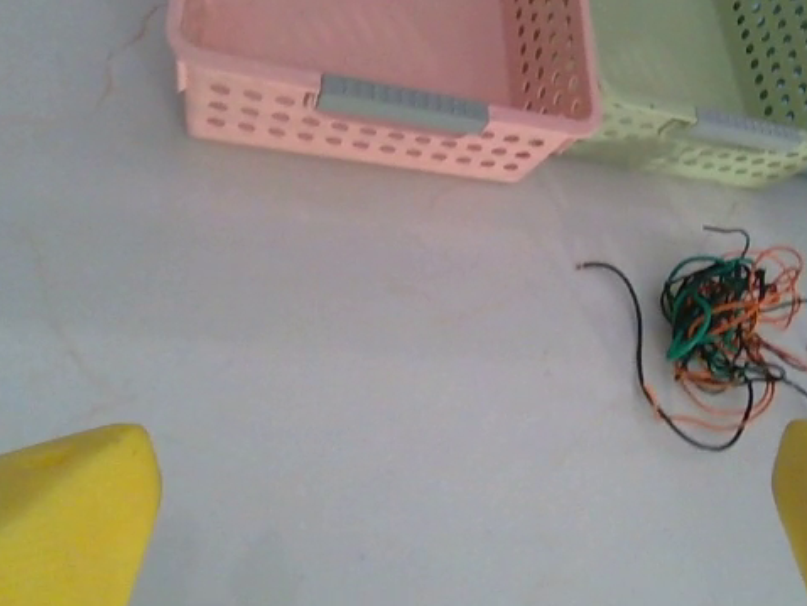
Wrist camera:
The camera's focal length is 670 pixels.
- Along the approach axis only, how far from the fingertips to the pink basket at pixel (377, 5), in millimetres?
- Approx. 368 mm.
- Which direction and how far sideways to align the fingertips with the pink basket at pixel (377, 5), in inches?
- Left by 2.1 in.
